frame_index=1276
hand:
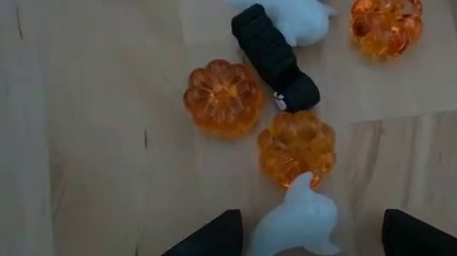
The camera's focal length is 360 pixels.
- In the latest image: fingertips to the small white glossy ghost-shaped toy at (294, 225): 9mm
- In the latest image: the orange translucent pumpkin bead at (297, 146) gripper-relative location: 5mm to the left, 23mm up and 3mm forward
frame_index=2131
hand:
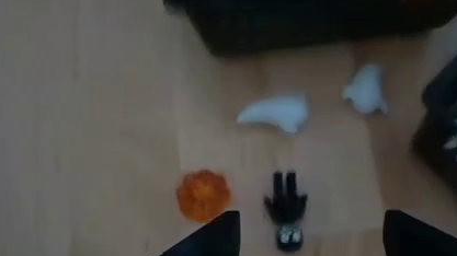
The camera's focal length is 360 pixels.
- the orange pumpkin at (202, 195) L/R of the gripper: Left
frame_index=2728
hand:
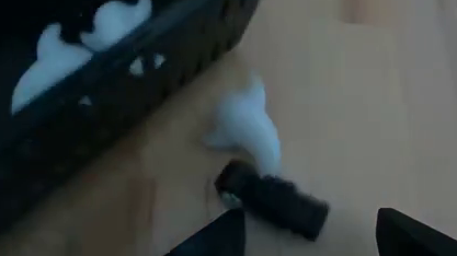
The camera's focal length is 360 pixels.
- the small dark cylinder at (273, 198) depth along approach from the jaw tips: 7mm
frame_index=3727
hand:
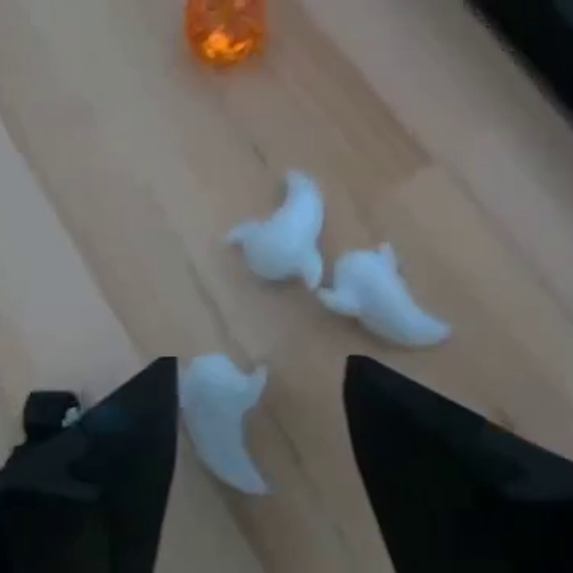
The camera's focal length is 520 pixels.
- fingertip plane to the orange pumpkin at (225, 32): 75mm
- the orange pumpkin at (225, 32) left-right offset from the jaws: 7mm to the left
